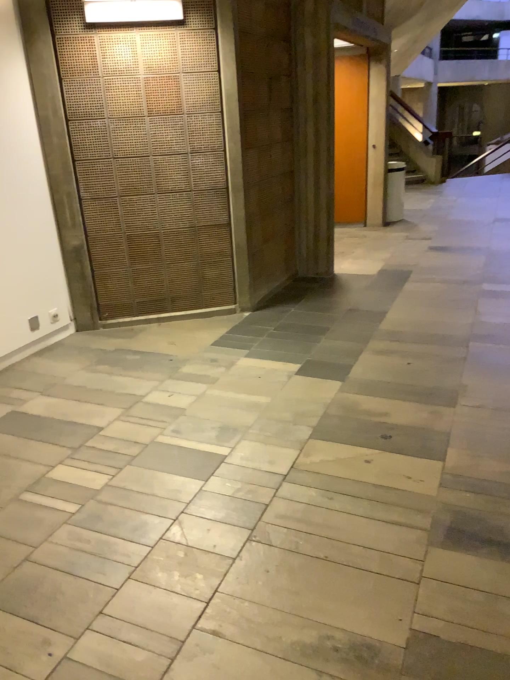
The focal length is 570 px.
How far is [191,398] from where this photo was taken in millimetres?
3088

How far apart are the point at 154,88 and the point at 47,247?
1.27 m

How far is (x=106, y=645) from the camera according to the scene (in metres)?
1.65

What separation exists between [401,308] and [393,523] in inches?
97.9

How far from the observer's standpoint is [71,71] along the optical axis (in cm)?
361

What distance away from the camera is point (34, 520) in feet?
7.18

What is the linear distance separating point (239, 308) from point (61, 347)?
1363mm

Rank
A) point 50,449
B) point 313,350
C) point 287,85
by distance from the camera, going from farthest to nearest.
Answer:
1. point 287,85
2. point 313,350
3. point 50,449

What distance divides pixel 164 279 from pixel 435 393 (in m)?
2.16

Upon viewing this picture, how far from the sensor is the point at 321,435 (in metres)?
2.67

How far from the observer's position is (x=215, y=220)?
13.6 ft

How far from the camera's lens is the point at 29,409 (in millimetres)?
3064

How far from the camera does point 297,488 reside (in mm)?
2297

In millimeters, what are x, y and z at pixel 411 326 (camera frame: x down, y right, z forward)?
(-41, 1097, 3930)

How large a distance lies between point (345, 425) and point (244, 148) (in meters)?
2.50

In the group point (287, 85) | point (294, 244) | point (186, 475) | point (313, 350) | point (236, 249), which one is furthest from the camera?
point (294, 244)

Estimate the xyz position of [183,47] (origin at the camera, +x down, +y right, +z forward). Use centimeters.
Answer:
(-187, -46, 371)

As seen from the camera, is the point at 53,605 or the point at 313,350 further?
the point at 313,350

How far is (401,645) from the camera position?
1596mm

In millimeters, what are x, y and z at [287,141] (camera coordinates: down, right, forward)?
(-1578, 272, 4652)

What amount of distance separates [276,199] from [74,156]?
1.66 metres

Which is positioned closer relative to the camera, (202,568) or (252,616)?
(252,616)

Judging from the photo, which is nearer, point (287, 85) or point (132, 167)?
point (132, 167)
